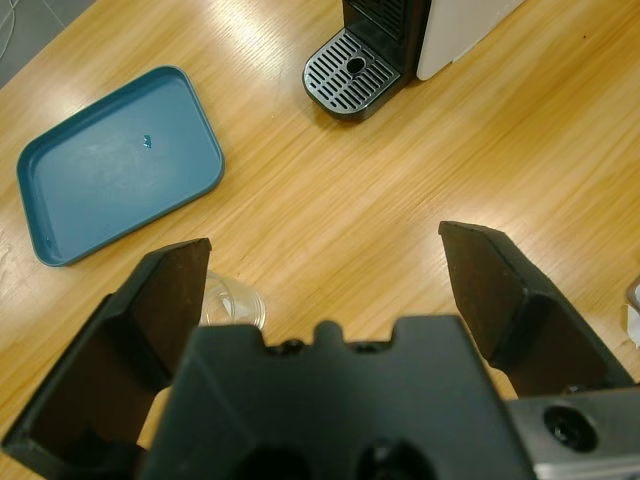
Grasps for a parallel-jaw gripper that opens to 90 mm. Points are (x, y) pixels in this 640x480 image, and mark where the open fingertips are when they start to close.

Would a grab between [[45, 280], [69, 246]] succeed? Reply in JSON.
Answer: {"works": true}

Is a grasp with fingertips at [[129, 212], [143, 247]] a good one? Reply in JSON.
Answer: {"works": true}

